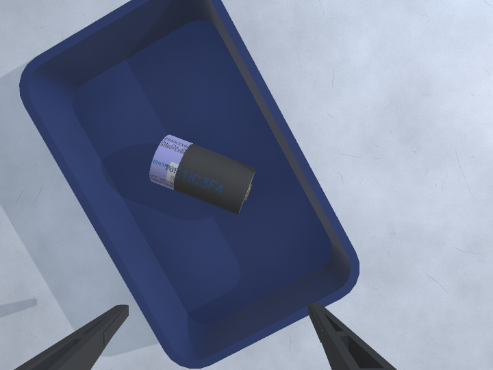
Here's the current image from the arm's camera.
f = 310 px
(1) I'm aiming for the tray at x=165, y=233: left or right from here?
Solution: Left.
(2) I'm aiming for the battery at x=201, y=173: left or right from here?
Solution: Left.
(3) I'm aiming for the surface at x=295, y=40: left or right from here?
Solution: Right.
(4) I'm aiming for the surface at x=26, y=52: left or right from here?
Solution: Left.
